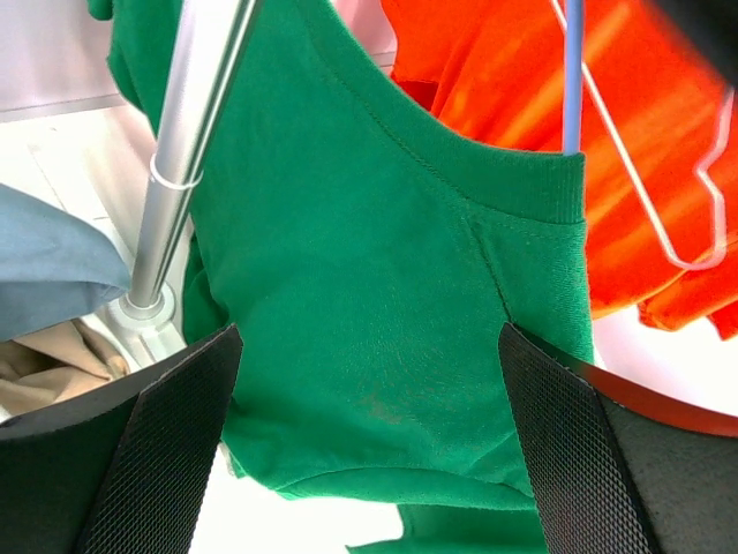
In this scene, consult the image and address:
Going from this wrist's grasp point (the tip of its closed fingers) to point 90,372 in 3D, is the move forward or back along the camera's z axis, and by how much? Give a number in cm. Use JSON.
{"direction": "forward", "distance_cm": 14.9}

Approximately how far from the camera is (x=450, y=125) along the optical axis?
484 millimetres

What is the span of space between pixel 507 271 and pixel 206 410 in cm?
9.2

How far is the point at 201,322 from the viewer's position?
1.267ft

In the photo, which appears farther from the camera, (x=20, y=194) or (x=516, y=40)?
(x=516, y=40)

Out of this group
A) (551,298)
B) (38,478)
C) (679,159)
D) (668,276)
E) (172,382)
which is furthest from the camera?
(668,276)

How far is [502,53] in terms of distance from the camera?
0.436 metres

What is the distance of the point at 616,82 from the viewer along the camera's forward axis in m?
0.384

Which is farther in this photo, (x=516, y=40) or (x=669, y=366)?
(x=669, y=366)

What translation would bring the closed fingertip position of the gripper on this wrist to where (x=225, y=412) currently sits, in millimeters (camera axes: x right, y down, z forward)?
(-42, 22, -15)

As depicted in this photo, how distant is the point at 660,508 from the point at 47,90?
0.554m

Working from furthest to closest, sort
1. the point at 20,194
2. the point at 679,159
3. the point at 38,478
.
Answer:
the point at 679,159
the point at 20,194
the point at 38,478

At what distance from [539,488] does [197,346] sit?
0.317ft

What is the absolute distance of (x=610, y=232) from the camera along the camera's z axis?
444 mm

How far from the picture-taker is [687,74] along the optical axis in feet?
1.148

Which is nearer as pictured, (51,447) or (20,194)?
(51,447)

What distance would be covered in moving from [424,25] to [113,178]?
370mm

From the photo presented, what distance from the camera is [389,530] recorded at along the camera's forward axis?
462 mm

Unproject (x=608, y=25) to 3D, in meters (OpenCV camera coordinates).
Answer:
(0.196, -0.212, 0.372)

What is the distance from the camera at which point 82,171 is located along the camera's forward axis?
42.8 centimetres

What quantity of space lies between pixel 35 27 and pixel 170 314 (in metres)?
0.263

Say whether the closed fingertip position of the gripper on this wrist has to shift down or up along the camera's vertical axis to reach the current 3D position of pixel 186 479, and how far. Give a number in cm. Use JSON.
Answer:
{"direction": "down", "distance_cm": 2.9}

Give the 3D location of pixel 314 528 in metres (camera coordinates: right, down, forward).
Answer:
(-0.057, 0.238, 0.431)

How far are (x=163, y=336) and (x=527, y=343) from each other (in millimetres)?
371

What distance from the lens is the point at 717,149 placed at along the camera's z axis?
1.147 feet

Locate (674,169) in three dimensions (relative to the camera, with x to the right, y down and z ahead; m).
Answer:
(0.252, -0.093, 0.373)

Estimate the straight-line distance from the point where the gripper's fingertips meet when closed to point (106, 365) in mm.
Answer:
242
